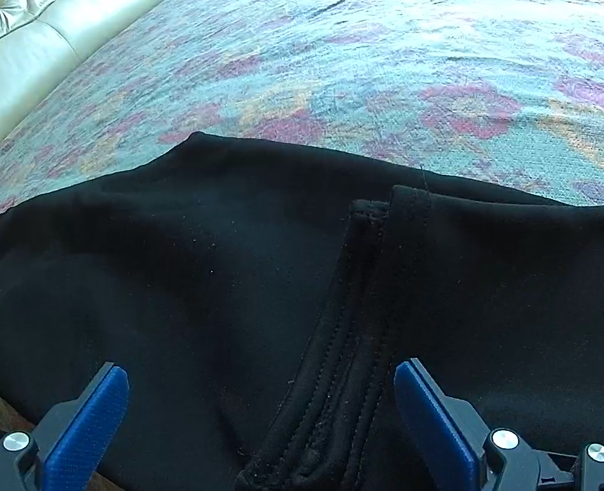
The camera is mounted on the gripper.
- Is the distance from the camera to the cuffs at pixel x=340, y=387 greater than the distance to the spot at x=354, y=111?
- No.
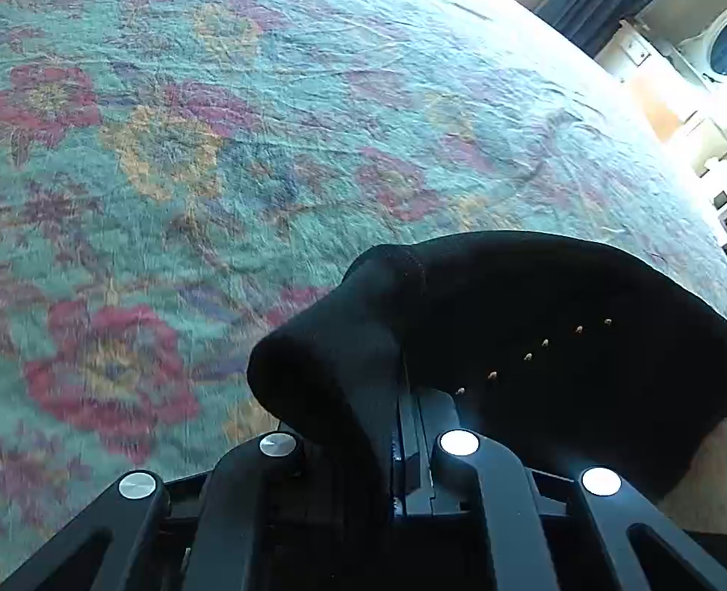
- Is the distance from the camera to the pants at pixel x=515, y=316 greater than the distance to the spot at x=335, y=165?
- No.
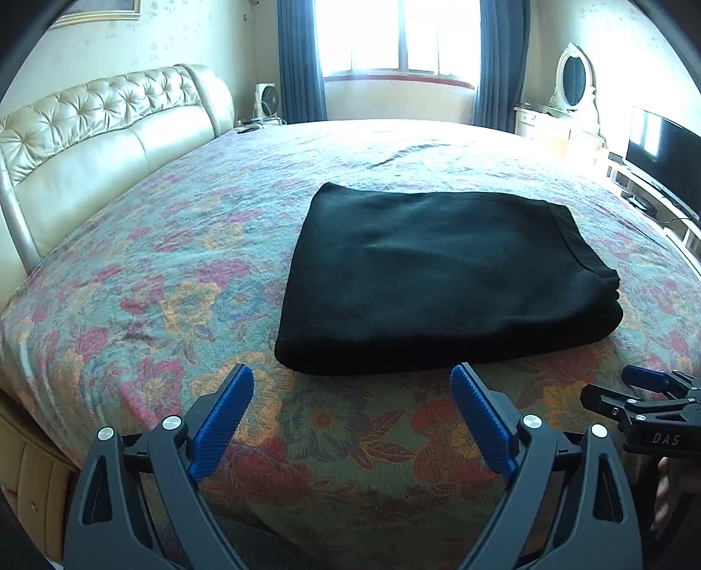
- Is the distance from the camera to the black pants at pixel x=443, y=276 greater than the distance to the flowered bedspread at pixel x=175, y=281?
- No.
